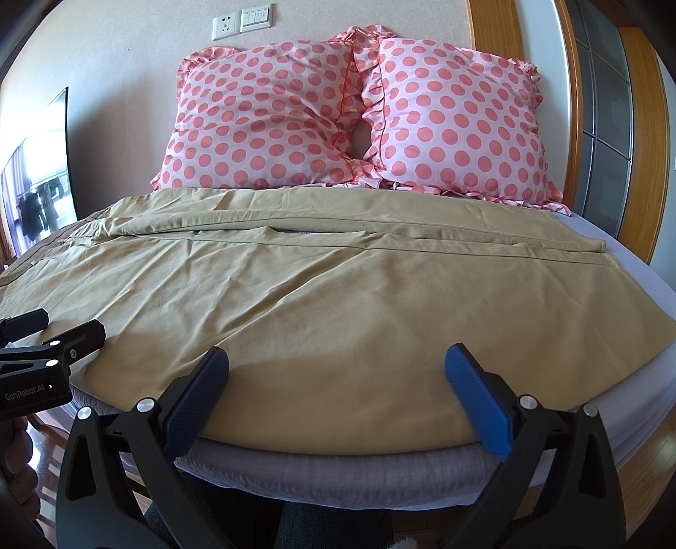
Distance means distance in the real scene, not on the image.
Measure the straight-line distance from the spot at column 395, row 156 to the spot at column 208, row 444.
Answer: 46.0 cm
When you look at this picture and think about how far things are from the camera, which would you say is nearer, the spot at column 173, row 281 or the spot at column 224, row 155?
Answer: The spot at column 173, row 281
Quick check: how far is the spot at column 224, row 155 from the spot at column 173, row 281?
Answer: 34.1 cm
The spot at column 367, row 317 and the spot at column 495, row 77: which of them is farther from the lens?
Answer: The spot at column 495, row 77
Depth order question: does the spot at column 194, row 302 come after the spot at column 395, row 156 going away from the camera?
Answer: No
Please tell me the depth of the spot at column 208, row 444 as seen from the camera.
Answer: 7.8 cm
